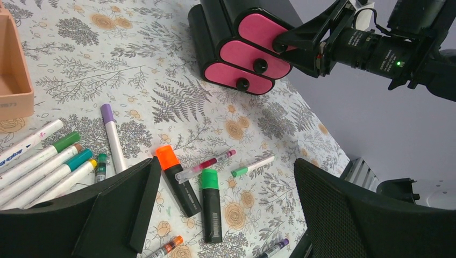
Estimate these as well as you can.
Q: If the gripper visits the orange-capped black highlighter at pixel (x=184, y=193) and then comes home, is the outward part of the trip rightward as seen from the wrist camera?
A. yes
B. no
A: B. no
Q: In a mirrored, selfie-style preview of this shot, which way from the white marker at pixel (x=29, y=142) is the orange-capped black highlighter at pixel (x=184, y=193): right or left?
A. right
B. left
A: B. left
Q: Which direction, right or left, do you sweep the white marker at pixel (x=29, y=142) to get it farther from the gripper, as the camera sees it?
A. right
B. left
A: B. left
